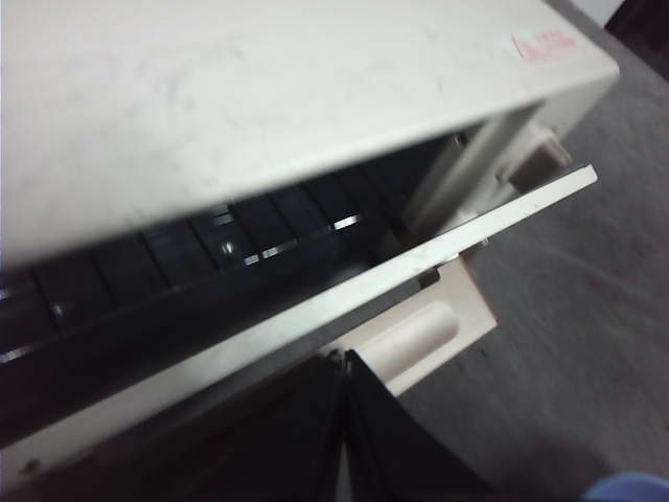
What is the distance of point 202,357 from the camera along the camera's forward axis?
0.14 m

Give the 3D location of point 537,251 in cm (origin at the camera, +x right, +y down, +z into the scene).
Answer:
(17.5, 0.0, 42.7)

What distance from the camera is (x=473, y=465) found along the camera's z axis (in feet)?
1.01

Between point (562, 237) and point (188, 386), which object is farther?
point (562, 237)

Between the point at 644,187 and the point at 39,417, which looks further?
the point at 644,187

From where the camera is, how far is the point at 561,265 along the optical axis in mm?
427

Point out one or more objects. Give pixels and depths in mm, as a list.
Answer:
- cream steamer (208,105): 121 mm
- bar handle (418,337): 187 mm

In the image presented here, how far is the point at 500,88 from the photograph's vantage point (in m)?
0.17

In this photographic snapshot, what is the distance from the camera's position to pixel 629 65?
0.68 m

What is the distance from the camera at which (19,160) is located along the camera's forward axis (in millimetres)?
98

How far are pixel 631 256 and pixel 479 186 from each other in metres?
0.30

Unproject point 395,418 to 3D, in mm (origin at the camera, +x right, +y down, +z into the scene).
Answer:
(9, 30, 85)

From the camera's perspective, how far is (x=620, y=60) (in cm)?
67.9

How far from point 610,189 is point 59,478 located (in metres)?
0.54

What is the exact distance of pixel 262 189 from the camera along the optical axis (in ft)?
0.39

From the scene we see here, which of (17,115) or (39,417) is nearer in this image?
(17,115)

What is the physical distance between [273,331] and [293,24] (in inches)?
3.79

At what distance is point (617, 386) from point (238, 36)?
38.0 cm
